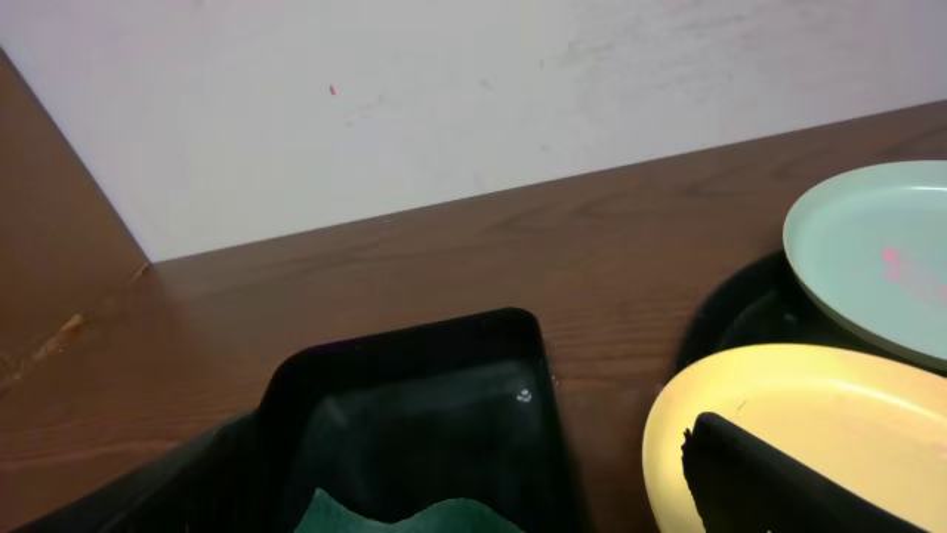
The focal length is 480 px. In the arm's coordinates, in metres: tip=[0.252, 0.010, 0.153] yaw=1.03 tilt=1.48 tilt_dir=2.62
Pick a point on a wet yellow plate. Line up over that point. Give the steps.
Wet yellow plate: at (847, 407)
Going straight down, the gripper lands: below the picture
Error right in the picture ≈ 0.162 m
Error up in the picture ≈ 0.105 m
Picture right, in the arm's axes = (cos(yaw), sin(yaw)) = (cos(1.03), sin(1.03)) = (0.515, 0.857)
Picture up, in the arm's axes = (-sin(yaw), cos(yaw)) = (-0.857, 0.515)
Move = error right * picture right + error up * picture up = 0.162 * (0.515, 0.857) + 0.105 * (-0.857, 0.515) = (-0.007, 0.193) m
Goal = tip + move = (0.252, 0.010) + (-0.007, 0.193) = (0.245, 0.203) m
Length of the move = sqrt((-0.007)^2 + 0.193^2) = 0.193 m
Lined up to begin with (within 0.02 m)? 0.193 >= 0.02, so no
